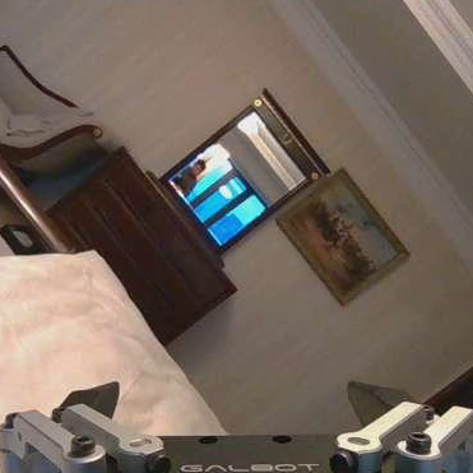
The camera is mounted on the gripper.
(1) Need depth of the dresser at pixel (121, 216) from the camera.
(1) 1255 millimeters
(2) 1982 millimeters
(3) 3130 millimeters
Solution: (3) 3130 millimeters
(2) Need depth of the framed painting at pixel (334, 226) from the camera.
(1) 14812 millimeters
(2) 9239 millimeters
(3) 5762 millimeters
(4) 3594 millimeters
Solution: (4) 3594 millimeters
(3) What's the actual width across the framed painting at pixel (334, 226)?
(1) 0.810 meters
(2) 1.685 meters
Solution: (1) 0.810 meters
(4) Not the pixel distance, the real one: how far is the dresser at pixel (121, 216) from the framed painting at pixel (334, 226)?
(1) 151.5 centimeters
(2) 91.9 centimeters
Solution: (1) 151.5 centimeters
